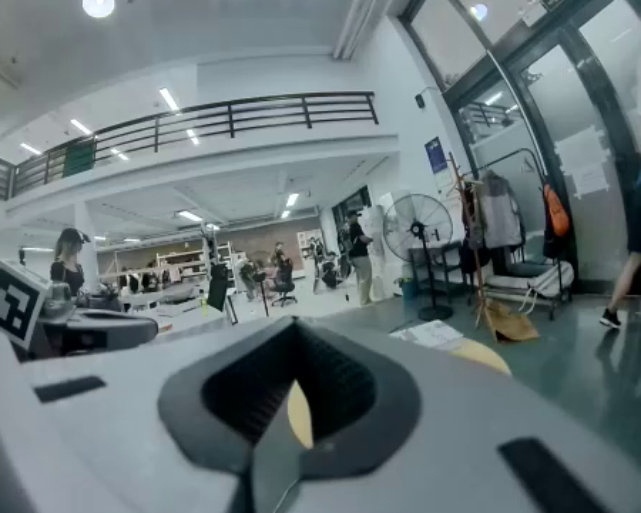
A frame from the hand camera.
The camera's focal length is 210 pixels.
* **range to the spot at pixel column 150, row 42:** 1.8 m.
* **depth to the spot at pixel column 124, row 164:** 2.1 m.
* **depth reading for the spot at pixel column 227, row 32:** 2.2 m.
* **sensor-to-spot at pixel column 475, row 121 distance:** 2.2 m.
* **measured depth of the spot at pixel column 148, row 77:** 2.4 m.
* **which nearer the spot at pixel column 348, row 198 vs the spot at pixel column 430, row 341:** The spot at pixel column 430, row 341.
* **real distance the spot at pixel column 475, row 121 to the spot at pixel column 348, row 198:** 3.6 m.
